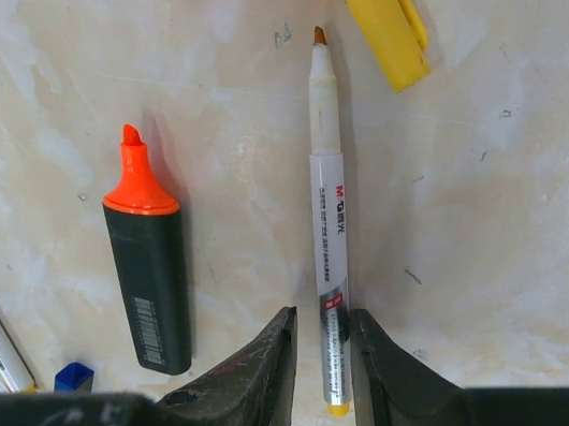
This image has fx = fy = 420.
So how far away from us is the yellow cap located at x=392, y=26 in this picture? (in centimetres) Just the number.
10.4
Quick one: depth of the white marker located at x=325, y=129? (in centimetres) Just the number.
12.0
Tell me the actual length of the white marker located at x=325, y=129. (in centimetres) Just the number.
13.4
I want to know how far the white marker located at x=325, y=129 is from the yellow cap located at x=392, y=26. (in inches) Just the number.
1.2
